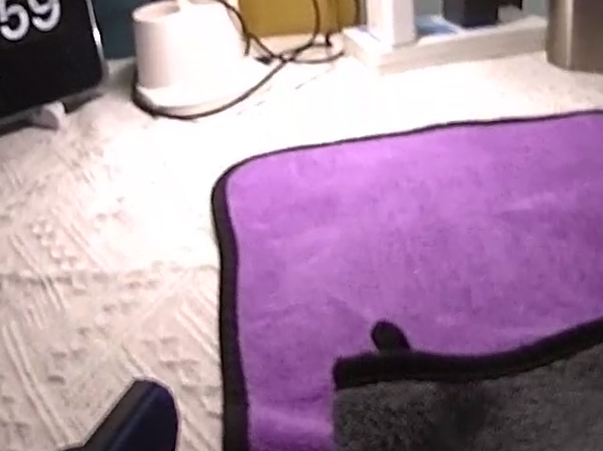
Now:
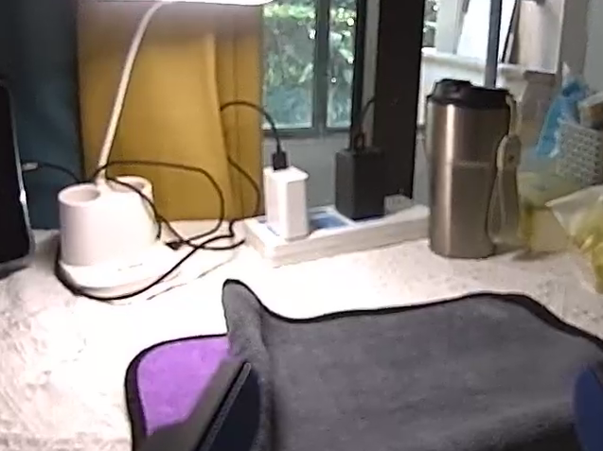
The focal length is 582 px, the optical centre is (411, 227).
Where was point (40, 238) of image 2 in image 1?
[114, 68]
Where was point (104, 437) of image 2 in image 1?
[184, 264]
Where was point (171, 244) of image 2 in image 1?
[262, 59]
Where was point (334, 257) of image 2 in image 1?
[444, 66]
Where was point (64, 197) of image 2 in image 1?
[139, 15]
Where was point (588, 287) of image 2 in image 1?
out of view
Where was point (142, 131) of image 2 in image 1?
out of view
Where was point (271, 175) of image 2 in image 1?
out of view
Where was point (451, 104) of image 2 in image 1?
out of view
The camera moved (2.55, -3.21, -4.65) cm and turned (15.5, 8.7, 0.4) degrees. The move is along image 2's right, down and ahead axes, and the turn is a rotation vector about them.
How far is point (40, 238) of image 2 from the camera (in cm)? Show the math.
In image 1: (114, 68)
Lens distortion: too large to triangulate
Depth by eye ≈ 51.8 cm
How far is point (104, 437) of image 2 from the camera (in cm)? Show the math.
In image 1: (184, 264)
Lens distortion: too large to triangulate
Depth by eye ≈ 28.2 cm
